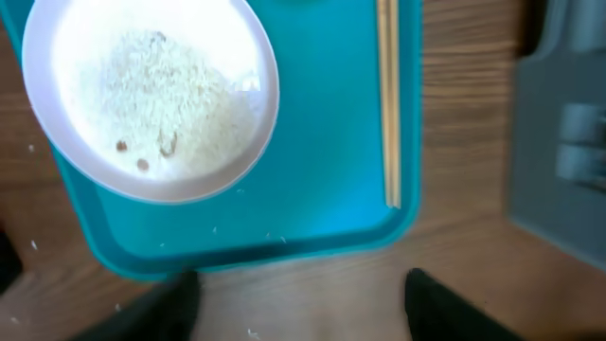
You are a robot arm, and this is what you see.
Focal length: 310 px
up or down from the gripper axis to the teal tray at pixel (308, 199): down
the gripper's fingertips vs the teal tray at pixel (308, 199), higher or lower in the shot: lower
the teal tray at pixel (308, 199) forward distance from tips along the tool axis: 17.7 cm
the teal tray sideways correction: 0.4 cm to the right
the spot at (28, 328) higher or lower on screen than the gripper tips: lower
